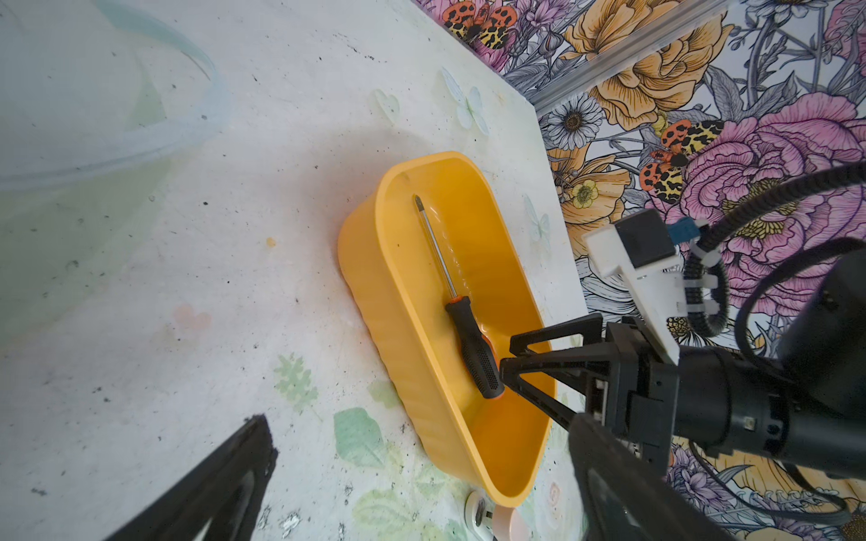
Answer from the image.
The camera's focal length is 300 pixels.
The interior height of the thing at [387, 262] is 2.6 inches.
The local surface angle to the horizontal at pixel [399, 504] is 0 deg.
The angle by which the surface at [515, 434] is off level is 84 deg.
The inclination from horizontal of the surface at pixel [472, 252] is 84 deg.
